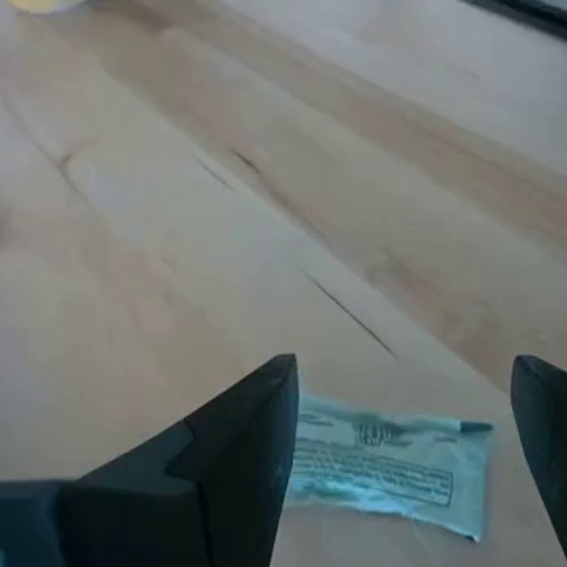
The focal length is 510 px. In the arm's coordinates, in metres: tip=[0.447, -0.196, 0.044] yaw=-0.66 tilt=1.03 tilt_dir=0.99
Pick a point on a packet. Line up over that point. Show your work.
Packet: at (381, 463)
Where the gripper would land: (412, 418)
Gap right in the image ≈ -0.008 m
Gap up in the image ≈ -0.011 m
Image right, in the arm's axes = (cos(yaw), sin(yaw)) = (cos(-0.66), sin(-0.66)) = (0.790, -0.613)
Image up, in the arm's axes = (-sin(yaw), cos(yaw)) = (0.613, 0.790)
Move = gap right × image right + gap up × image up = -0.008 × (0.790, -0.613) + (-0.011) × (0.613, 0.790) = (-0.013, -0.004) m
New position = tip + move = (0.447, -0.196) + (-0.013, -0.004) = (0.434, -0.200) m
Length of the move = √((-0.013)² + (-0.004)²) = 0.014 m
Lined up before the move (within 0.02 m)? 0.014 < 0.02, so yes
